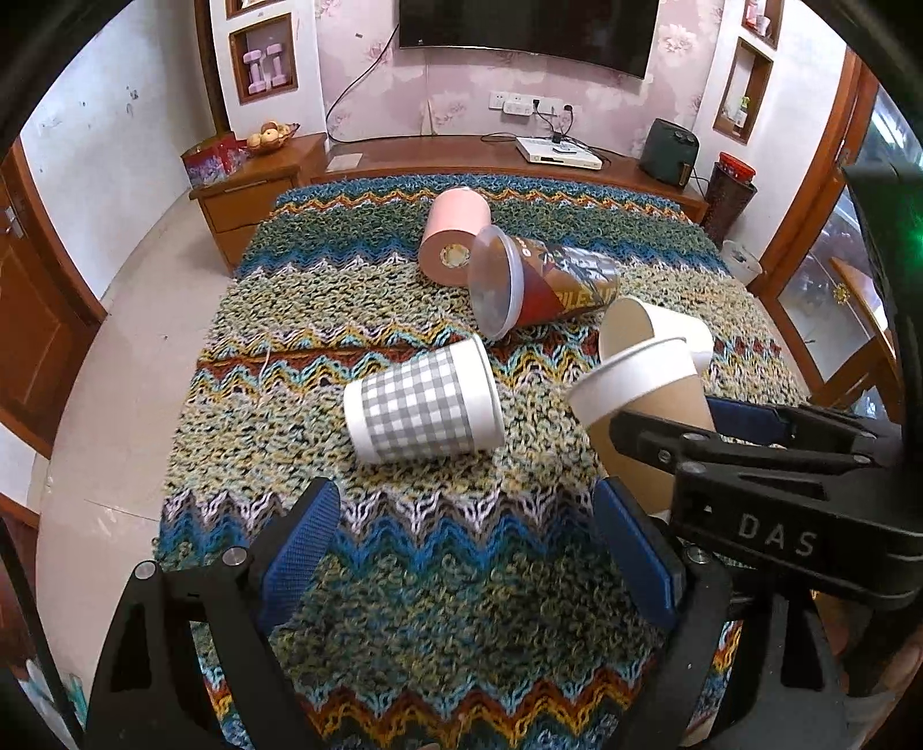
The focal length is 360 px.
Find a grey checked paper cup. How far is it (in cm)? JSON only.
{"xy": [434, 404], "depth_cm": 18.6}
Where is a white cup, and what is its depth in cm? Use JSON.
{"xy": [633, 321], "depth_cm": 23.8}
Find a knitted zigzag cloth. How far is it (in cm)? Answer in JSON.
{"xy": [466, 610], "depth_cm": 18.2}
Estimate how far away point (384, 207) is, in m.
0.398
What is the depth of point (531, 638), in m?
0.172
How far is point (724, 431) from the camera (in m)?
0.141
